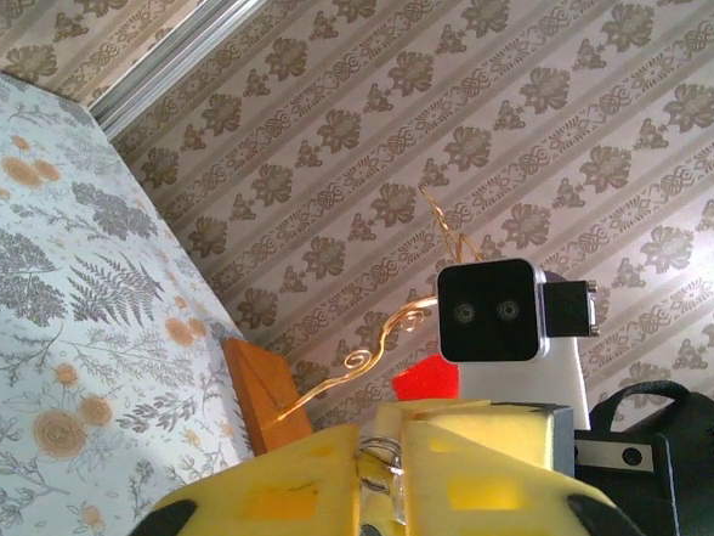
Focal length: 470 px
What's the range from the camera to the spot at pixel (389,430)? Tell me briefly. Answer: The spot at pixel (389,430) is at a depth of 0.115 m.
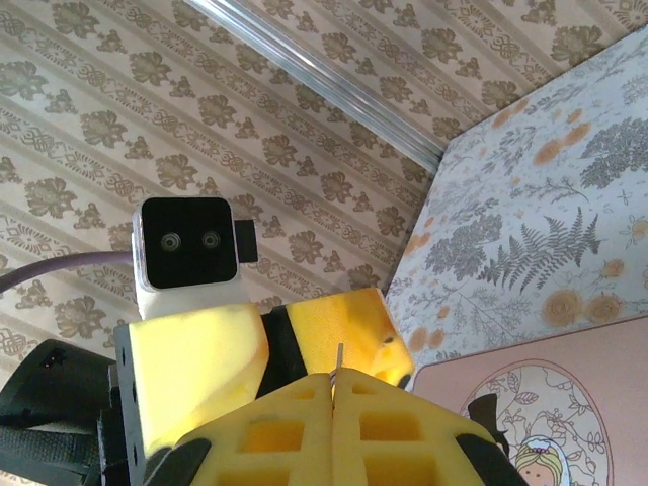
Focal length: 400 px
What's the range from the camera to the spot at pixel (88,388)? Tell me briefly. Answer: The spot at pixel (88,388) is at a depth of 0.200 m.
